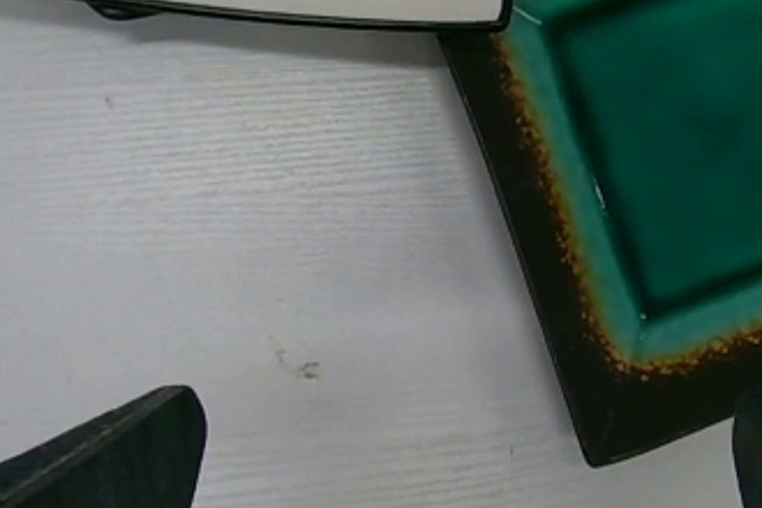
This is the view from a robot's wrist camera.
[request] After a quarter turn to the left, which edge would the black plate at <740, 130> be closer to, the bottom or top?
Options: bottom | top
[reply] top
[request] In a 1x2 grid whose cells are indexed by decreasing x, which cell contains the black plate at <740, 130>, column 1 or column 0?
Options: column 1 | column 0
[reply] column 0
